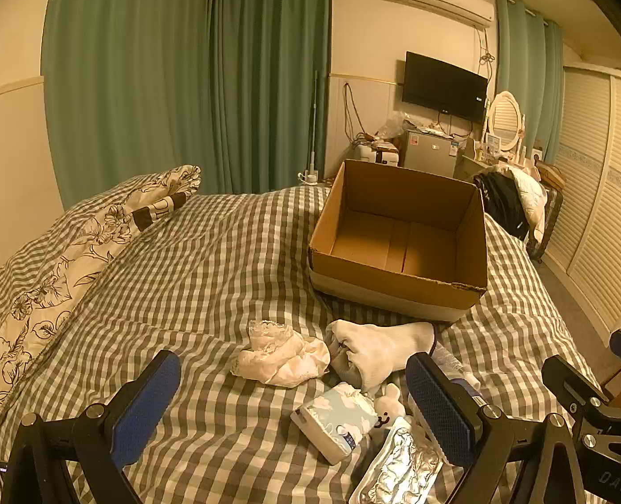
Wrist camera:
> Work out which of the spot at [84, 404] and the spot at [514, 297] is closer to the camera.
spot at [84, 404]
> How much is the distance from the spot at [415, 366] to the spot at [514, 297], in centimeters?
35.4
> Need to know the nearer one: the spot at [245, 457] or the spot at [101, 250].
spot at [245, 457]
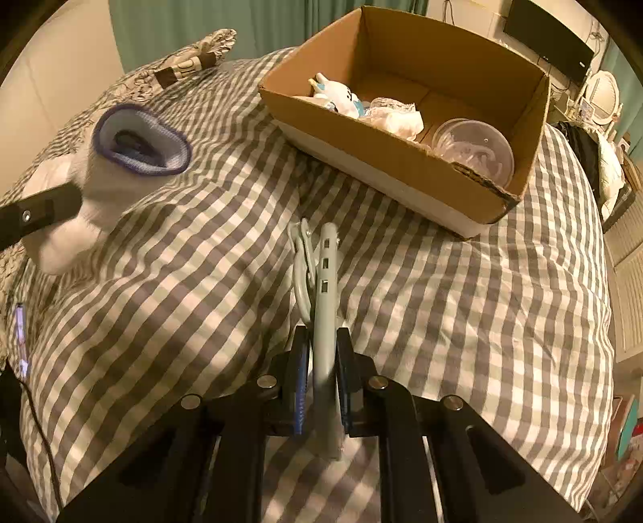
> Work out which of the spot at [475, 343] and the spot at [337, 417] is closer to the camera.
spot at [337, 417]
> How much is the distance from the spot at [295, 130] to the spot at [265, 349], in centimeters?
18.7
> Need to know the nearer one: the spot at [244, 431] or the spot at [265, 349].
spot at [244, 431]
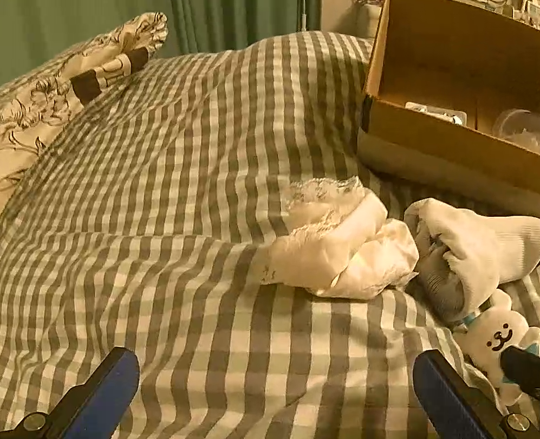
> Work out which of the spot at [408, 110] and the spot at [182, 311] is closer to the camera.
spot at [182, 311]
> How much is the distance from the spot at [182, 311] to the spot at [353, 370], in centimeters?
9.9
> Need to know the nearer one: the spot at [310, 19] or the spot at [353, 370].
spot at [353, 370]
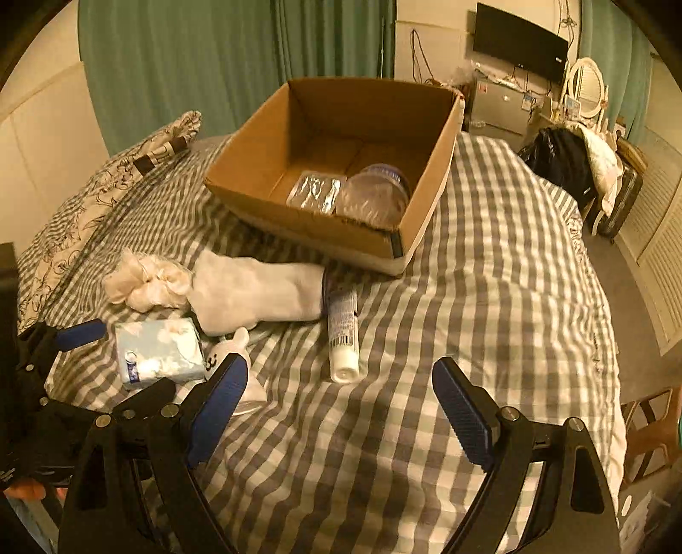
> Work out which of the spot at [383, 103] and the spot at [456, 80] is closer to the camera.
spot at [383, 103]
> How much is the distance from the spot at [478, 269] to the spot at [244, 434], in centimeters?
23.4
> Need to know the nearer one: the spot at [334, 451] or the spot at [261, 350].
spot at [334, 451]
